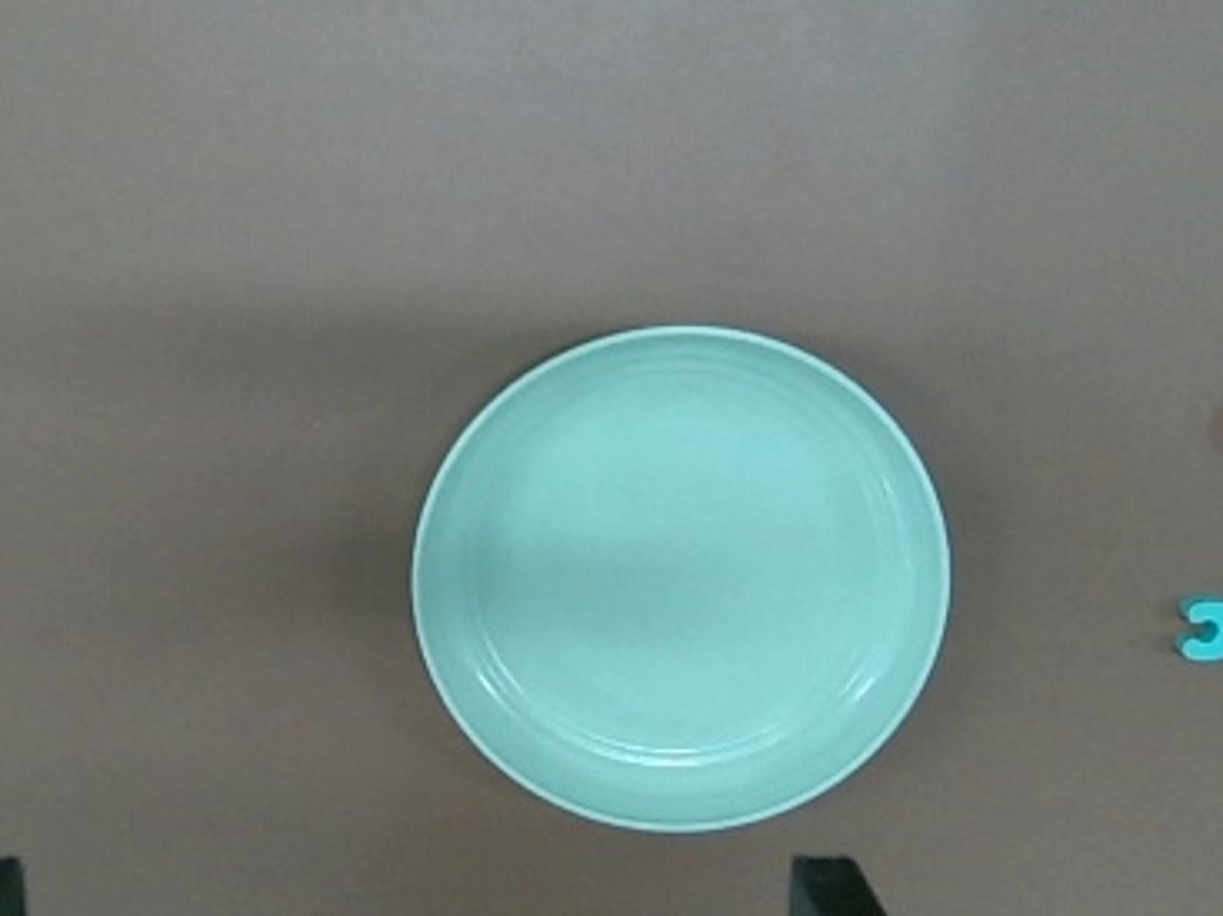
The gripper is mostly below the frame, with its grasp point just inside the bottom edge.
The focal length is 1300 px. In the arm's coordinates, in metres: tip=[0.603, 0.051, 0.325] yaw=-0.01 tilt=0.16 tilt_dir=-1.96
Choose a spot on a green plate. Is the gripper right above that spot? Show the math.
Green plate: at (688, 581)
Spot straight below the gripper: (517, 355)
Offset right in the picture ≈ 0.064 m
Offset up in the picture ≈ -0.087 m
Picture right, in the arm's axes = (cos(yaw), sin(yaw)) = (cos(-0.01), sin(-0.01)) = (1.000, -0.010)
Picture up, in the arm's axes = (-sin(yaw), cos(yaw)) = (0.010, 1.000)
Move = offset right * picture right + offset up * picture up = 0.064 * (1.000, -0.010) + (-0.087) * (0.010, 1.000) = (0.063, -0.088) m
New position = tip + move = (0.603, 0.051) + (0.063, -0.088) = (0.666, -0.037) m
Distance to move = sqrt(0.063^2 + (-0.088)^2) = 0.108 m
Lined up (within 0.02 m)? 0.108 >= 0.02, so no
